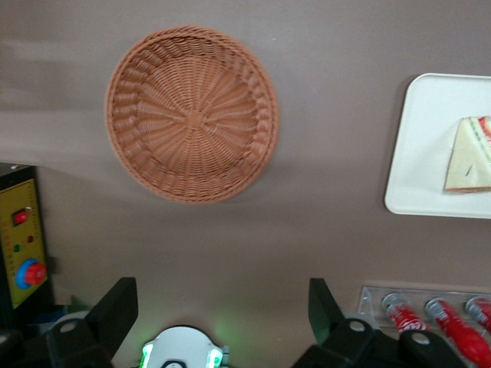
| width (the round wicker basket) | 28.7 centimeters |
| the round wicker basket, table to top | 5.9 centimeters |
